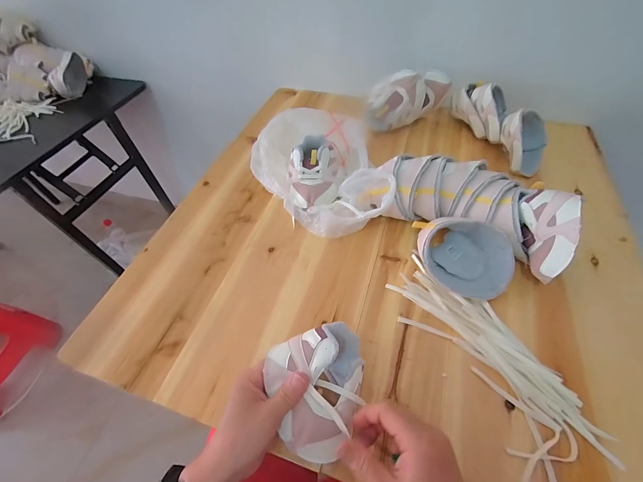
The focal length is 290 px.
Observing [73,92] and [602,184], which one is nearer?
[602,184]

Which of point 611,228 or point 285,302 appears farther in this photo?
point 611,228

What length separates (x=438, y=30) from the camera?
124.6 cm

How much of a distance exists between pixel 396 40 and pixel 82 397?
6.561 ft

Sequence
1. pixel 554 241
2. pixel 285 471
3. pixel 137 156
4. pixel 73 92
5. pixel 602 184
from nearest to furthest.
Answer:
1. pixel 554 241
2. pixel 285 471
3. pixel 602 184
4. pixel 73 92
5. pixel 137 156

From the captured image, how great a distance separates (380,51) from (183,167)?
122.6 centimetres

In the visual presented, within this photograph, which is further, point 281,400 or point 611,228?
point 611,228

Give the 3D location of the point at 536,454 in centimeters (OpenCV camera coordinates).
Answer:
(22.2, 22.0, 30.2)

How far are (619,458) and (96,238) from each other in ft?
6.050

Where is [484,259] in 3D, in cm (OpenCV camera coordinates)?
(23.7, 2.7, 42.6)

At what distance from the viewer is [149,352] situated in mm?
399

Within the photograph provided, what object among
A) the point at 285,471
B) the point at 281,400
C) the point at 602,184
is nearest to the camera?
the point at 281,400

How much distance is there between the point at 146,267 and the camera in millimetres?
483

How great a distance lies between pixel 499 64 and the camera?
1.141m

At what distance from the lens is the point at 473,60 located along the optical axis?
45.94 inches

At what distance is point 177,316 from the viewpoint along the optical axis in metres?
0.429

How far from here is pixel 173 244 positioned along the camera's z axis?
1.671 feet

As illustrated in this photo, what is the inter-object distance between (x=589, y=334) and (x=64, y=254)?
6.402 feet

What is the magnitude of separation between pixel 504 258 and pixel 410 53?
4.340 feet

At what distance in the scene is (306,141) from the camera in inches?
21.04

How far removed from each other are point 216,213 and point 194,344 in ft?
0.800

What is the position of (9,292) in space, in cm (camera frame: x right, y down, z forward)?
(-143.8, 23.8, 134.9)

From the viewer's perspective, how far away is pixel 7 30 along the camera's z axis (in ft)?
3.007
